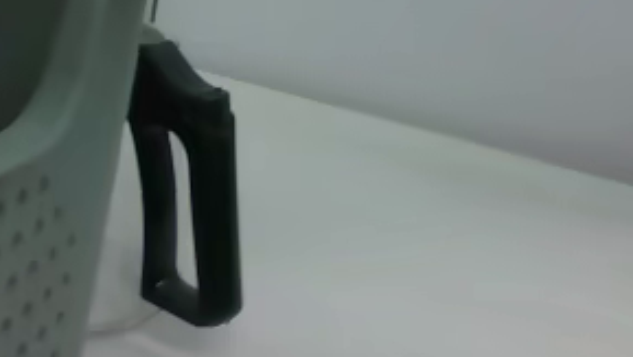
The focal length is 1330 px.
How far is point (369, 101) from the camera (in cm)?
90.8
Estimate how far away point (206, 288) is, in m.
0.50
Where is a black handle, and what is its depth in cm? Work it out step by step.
Pixel: (174, 104)
Edges: (176, 47), (197, 324)
Span in the image = sqrt((197 - 176)^2 + (324 - 47)^2) = 278 px
Actual span ≈ 10.5 cm
Depth = focal length * actual span / span in the image = 1330 * 10.5 / 278 = 50.2 cm
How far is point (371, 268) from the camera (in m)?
0.63
